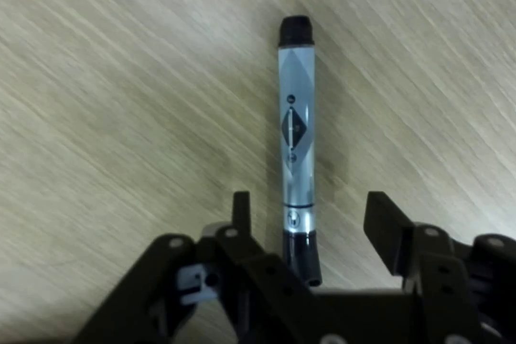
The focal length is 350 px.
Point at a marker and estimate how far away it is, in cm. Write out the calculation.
Pixel: (296, 46)
Opposite edges: (280, 151), (313, 150)
Size in the image = √((313 − 280)² + (151 − 150)²) = 33 px
Actual size ≈ 1.5 cm
Distance from the camera = focal length × actual size ÷ size in the image = 350 × 1.5 ÷ 33 = 15.9 cm
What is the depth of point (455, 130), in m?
0.177
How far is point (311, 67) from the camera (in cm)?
15.2
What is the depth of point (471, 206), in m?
0.188
